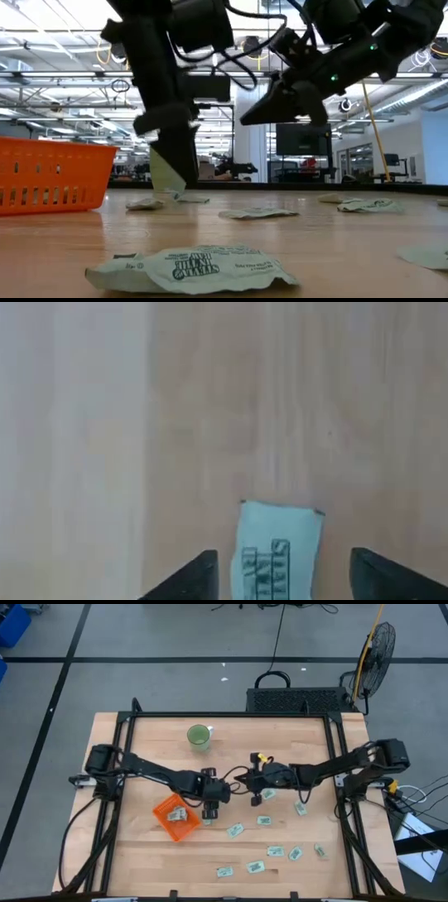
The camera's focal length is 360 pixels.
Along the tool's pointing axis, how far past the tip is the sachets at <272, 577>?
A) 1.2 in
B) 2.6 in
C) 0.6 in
C)
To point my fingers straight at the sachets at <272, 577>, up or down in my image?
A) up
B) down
B)
